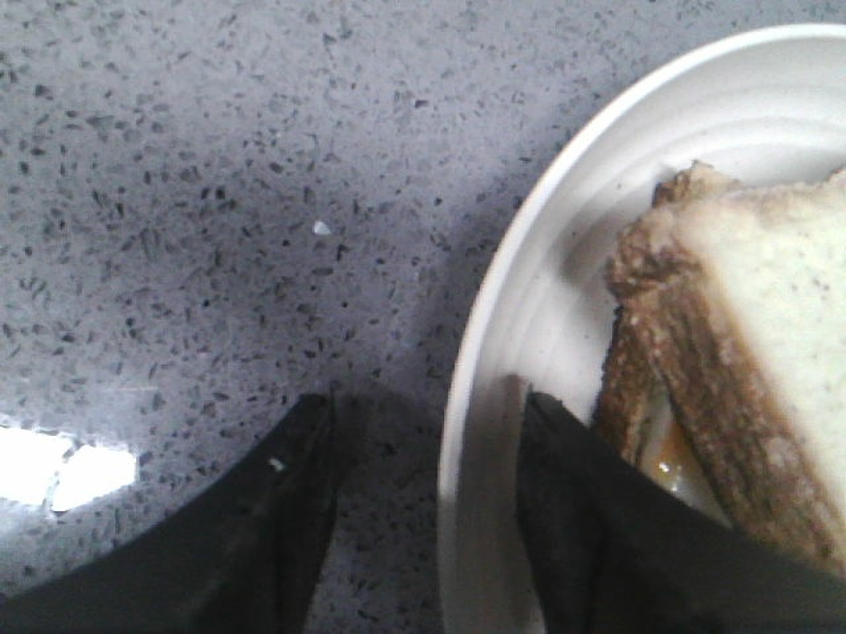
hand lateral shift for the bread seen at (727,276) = 5 cm to the right
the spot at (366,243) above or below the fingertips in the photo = above
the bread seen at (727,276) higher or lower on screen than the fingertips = higher
